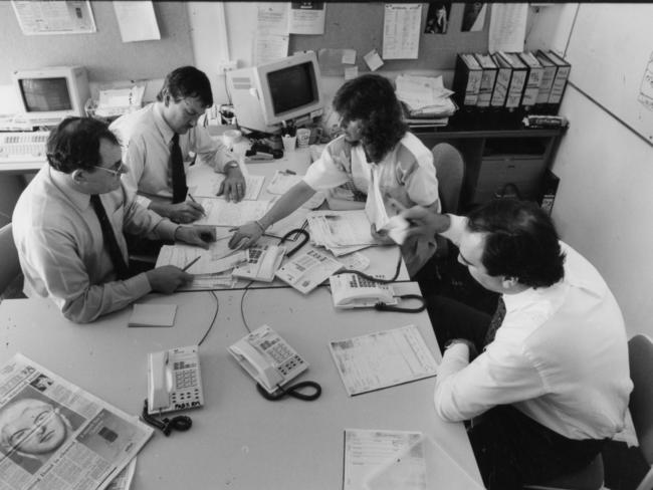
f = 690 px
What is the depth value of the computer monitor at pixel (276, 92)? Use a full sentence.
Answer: The computer monitor at pixel (276, 92) is at a depth of 2.9 m.
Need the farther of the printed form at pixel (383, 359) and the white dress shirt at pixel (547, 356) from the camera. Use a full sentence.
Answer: Ranking the printed form at pixel (383, 359) and the white dress shirt at pixel (547, 356) by depth, the farther comes out as the printed form.
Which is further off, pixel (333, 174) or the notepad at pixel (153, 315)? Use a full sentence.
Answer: Checking pixel (333, 174) against the notepad at pixel (153, 315), the farther from the camera turns out to be pixel (333, 174).
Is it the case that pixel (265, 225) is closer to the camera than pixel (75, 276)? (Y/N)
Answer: N
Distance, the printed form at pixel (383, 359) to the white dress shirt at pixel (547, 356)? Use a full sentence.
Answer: From the printed form at pixel (383, 359) to the white dress shirt at pixel (547, 356) it is 0.4 m.
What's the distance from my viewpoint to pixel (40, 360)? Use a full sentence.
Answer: The distance between the camera and pixel (40, 360) comes out to 1.8 m.
